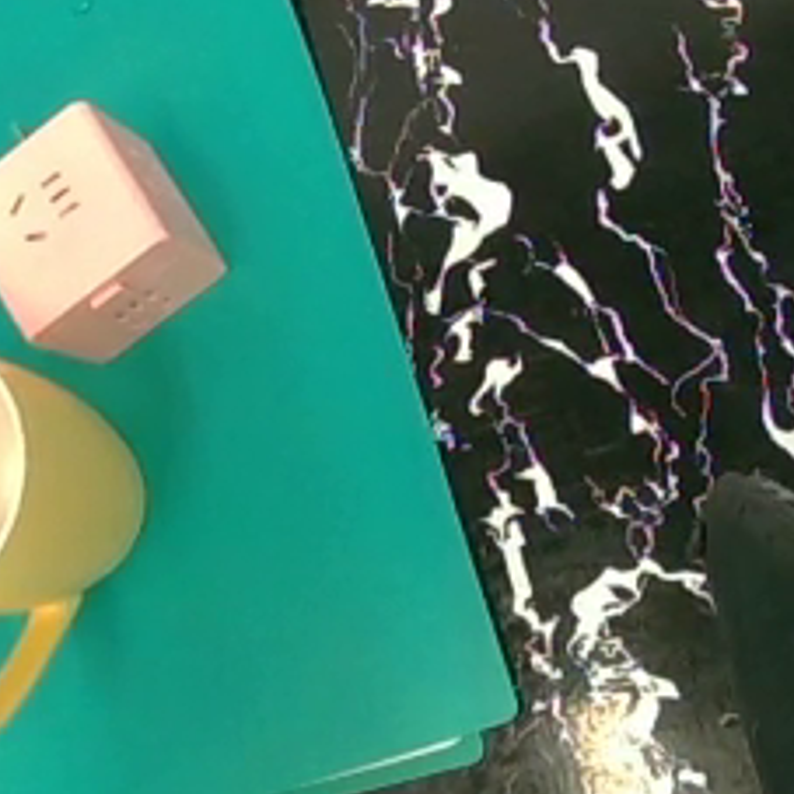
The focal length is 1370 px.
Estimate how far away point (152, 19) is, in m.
0.511
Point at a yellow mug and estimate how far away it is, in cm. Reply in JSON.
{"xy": [36, 487], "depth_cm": 39.1}
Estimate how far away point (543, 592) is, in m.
0.428
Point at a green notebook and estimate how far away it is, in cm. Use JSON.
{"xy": [285, 652], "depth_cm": 44.8}
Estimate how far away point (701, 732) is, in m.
0.403
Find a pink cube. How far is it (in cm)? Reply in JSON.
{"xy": [75, 222], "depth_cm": 44.3}
